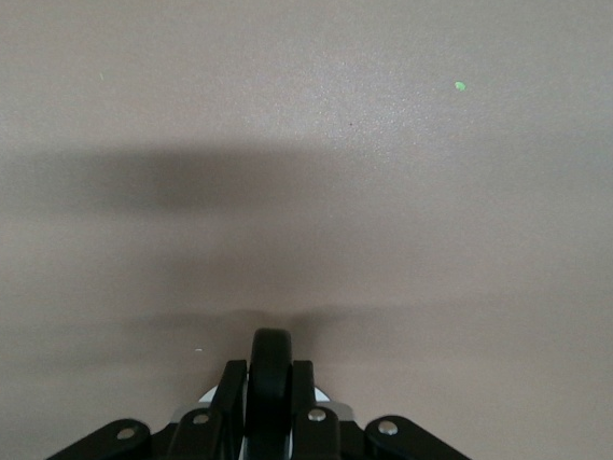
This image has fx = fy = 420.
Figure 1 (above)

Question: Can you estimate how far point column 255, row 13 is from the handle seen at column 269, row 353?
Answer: ~5.6 inches

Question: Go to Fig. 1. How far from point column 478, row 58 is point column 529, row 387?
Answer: ~6.7 inches

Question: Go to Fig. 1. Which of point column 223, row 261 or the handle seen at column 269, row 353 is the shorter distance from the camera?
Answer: the handle seen at column 269, row 353

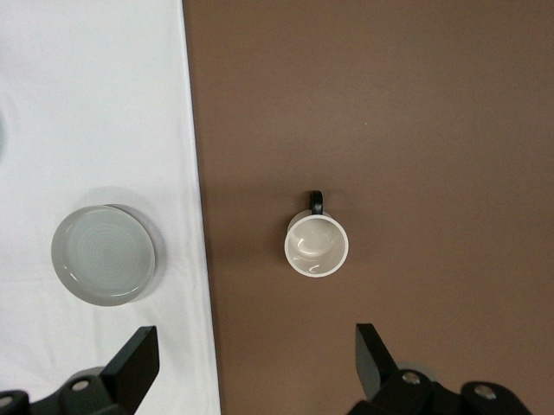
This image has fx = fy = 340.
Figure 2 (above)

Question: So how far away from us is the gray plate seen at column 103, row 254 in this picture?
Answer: ~23.5 inches

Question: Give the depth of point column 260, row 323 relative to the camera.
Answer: ~24.0 inches

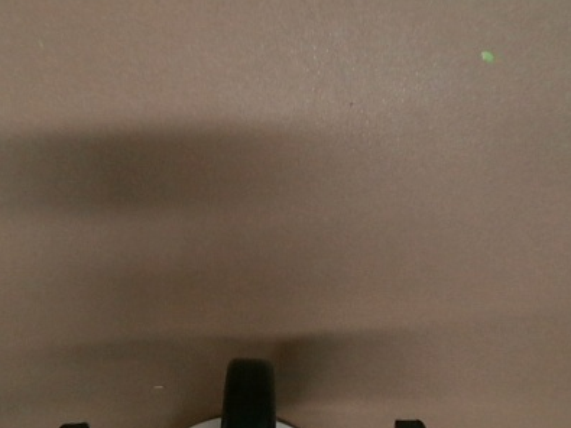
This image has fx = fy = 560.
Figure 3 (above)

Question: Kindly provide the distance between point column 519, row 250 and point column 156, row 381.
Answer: ~6.0 inches

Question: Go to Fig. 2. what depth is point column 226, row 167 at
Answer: ~22.2 inches

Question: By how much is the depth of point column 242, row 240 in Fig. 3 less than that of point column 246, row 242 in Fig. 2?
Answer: 14.7 inches

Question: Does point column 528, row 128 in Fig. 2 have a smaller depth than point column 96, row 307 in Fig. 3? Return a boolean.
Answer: false

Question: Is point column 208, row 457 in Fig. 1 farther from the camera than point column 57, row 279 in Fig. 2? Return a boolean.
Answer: false

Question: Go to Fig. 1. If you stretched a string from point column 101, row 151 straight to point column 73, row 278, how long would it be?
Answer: ~2.5 inches

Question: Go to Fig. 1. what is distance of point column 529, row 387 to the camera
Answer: ~8.8 inches

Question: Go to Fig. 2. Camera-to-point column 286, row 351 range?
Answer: ~24.3 inches

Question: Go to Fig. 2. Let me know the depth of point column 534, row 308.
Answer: ~22.9 inches

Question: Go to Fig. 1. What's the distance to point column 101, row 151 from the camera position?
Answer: ~7.4 inches

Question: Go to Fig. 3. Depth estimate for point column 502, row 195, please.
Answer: ~8.4 inches

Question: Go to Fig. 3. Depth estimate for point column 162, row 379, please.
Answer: ~8.7 inches

